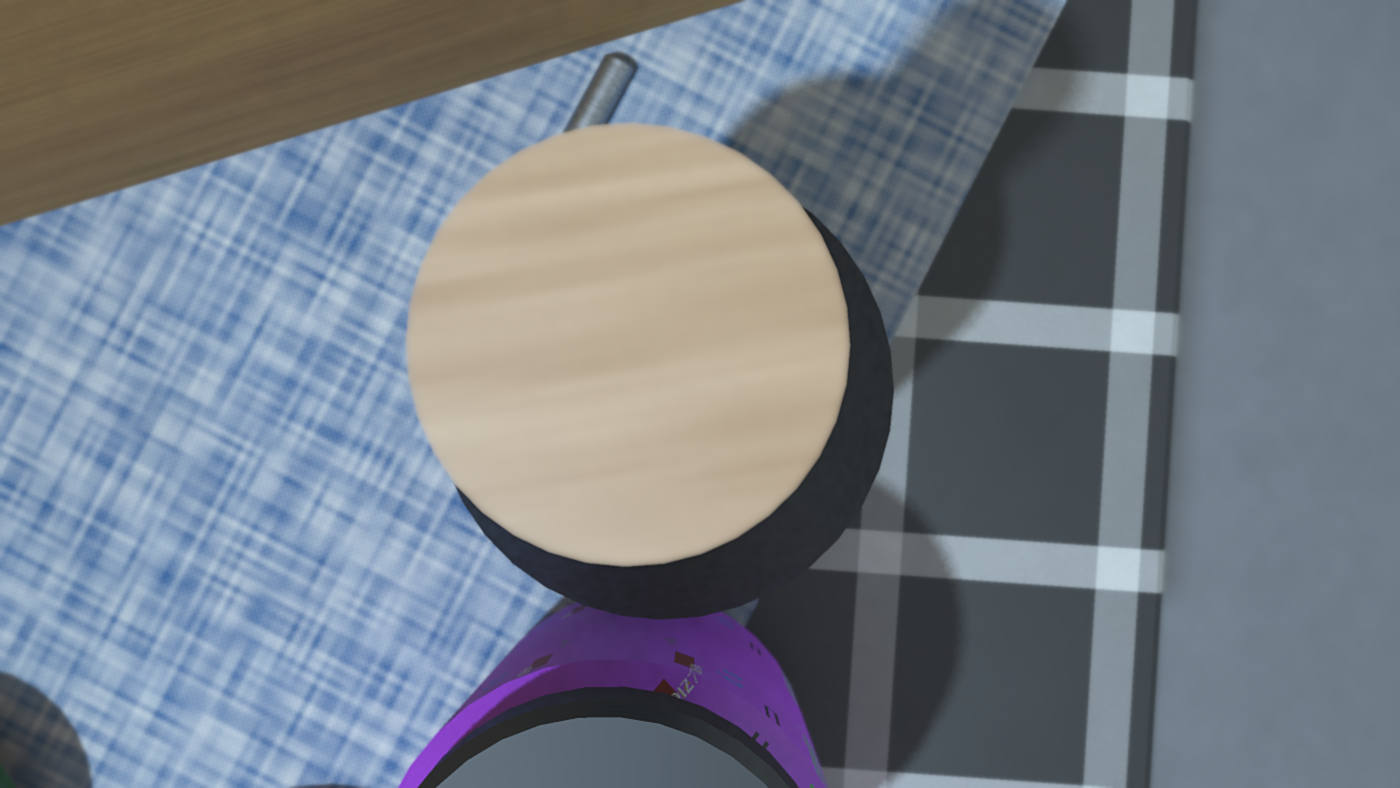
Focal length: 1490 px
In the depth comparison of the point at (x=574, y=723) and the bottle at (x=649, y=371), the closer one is the bottle at (x=649, y=371).
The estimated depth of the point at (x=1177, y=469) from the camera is 1.266 meters.
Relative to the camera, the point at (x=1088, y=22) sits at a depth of 0.336 meters.
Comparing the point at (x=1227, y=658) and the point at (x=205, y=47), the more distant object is the point at (x=1227, y=658).
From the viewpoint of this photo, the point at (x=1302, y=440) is 1.267 meters away.
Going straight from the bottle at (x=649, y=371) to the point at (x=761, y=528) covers 0.068 meters.
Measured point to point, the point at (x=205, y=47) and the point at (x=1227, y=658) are 1.169 meters apart.
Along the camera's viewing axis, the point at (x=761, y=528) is 0.166 meters out.
